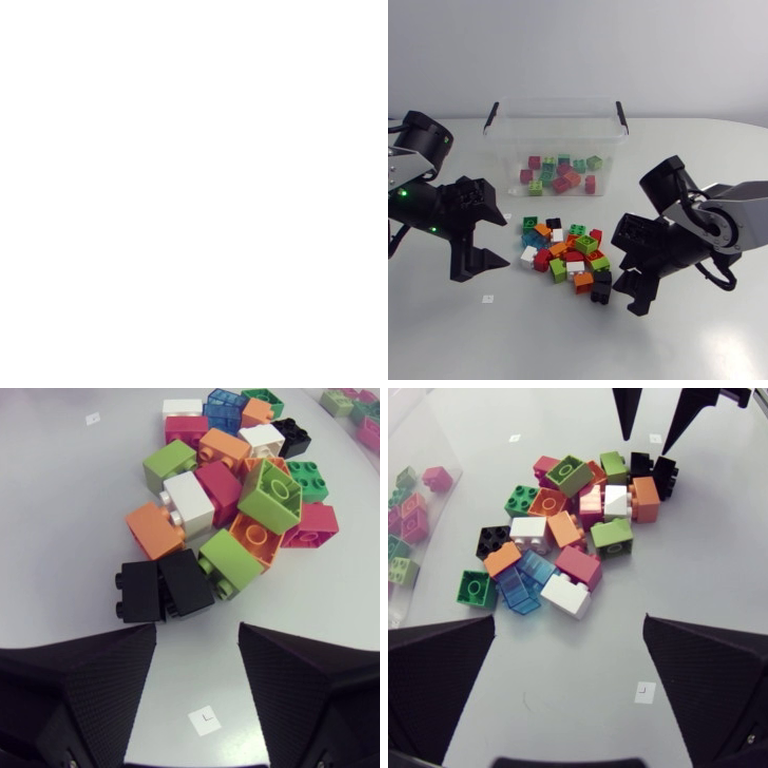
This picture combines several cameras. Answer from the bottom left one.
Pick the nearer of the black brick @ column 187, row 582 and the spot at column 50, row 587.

the black brick @ column 187, row 582

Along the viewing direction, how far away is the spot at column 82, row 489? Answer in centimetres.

17.1 centimetres

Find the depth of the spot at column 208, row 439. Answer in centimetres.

14.6 centimetres

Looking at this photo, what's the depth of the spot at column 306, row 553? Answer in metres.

0.160 metres

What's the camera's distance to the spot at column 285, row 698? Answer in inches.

2.8 inches

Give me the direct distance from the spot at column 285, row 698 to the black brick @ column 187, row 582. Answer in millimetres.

72 millimetres

